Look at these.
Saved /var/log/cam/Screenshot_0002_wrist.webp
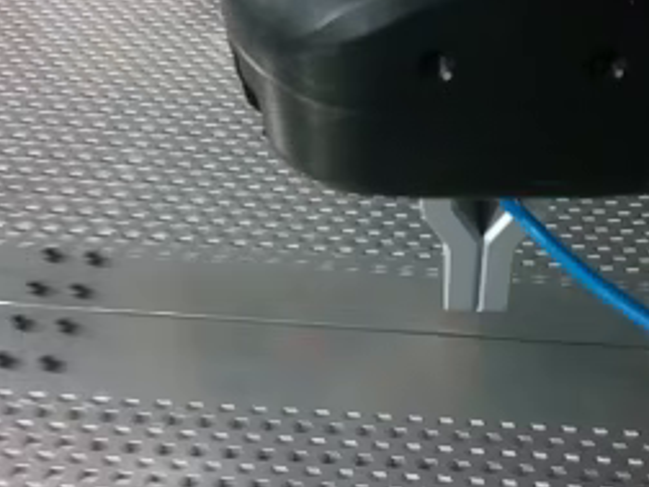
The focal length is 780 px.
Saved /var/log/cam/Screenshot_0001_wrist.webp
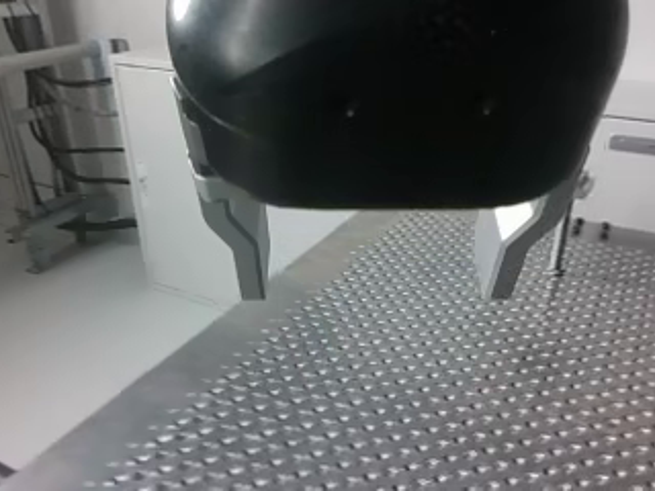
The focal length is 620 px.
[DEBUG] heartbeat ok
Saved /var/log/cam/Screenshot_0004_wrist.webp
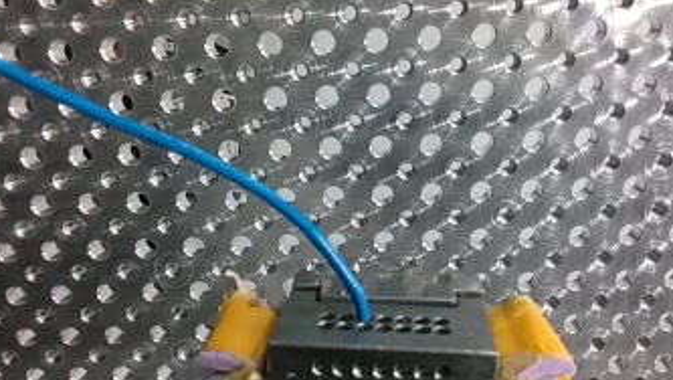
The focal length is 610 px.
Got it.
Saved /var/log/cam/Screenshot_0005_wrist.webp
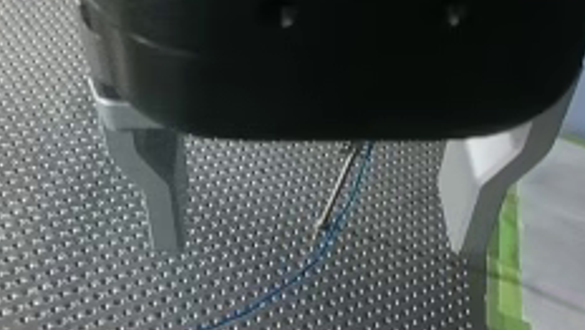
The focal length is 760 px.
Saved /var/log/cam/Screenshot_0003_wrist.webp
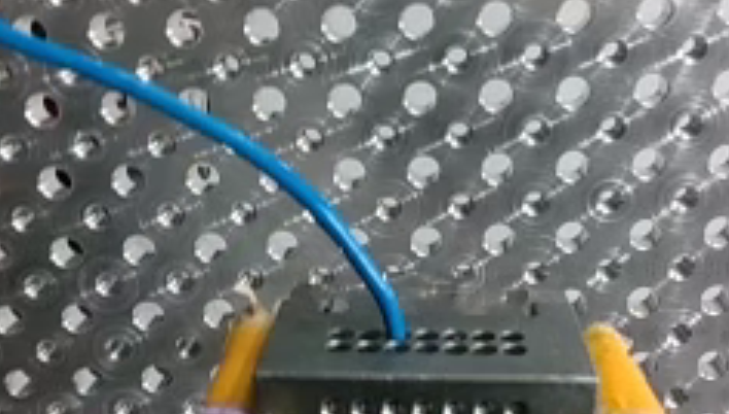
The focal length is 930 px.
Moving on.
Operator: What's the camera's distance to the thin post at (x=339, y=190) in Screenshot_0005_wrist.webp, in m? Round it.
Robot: 0.84 m
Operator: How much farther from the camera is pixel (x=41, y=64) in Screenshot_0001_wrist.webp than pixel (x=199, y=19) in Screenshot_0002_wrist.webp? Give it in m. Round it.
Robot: 1.03 m
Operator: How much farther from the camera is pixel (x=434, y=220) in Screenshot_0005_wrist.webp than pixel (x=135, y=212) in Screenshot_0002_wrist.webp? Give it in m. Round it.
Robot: 0.32 m
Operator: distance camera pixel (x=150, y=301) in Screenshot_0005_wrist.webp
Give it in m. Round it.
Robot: 0.71 m
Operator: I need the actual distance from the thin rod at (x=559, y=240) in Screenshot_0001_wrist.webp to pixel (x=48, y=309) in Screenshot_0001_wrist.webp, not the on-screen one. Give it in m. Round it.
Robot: 1.71 m
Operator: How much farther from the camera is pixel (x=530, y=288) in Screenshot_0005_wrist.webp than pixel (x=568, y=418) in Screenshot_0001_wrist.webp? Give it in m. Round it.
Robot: 0.45 m
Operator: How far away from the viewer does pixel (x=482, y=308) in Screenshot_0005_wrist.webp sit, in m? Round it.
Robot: 0.85 m
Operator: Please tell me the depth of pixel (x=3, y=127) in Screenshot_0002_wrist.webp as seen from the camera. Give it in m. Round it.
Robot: 0.70 m
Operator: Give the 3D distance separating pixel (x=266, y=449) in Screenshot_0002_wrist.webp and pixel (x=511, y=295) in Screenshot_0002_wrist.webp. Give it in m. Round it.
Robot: 0.21 m
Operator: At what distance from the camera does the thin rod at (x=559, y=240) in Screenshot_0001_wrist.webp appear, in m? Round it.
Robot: 0.63 m
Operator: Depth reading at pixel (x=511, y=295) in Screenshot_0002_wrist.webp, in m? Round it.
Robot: 0.56 m
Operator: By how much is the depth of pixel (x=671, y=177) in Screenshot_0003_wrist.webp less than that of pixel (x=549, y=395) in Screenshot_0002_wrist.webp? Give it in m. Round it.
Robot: 0.27 m
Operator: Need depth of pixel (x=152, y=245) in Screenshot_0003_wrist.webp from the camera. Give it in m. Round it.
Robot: 0.25 m
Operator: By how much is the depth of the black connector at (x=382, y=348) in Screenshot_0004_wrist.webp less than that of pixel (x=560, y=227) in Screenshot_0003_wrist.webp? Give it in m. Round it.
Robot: 0.13 m
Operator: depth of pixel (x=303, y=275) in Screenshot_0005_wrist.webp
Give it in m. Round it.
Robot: 0.80 m
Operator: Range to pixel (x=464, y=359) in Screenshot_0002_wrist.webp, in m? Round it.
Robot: 0.53 m
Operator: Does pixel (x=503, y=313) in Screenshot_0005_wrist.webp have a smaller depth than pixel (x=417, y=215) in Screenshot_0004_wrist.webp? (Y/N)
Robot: N
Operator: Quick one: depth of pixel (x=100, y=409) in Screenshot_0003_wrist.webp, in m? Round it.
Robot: 0.27 m
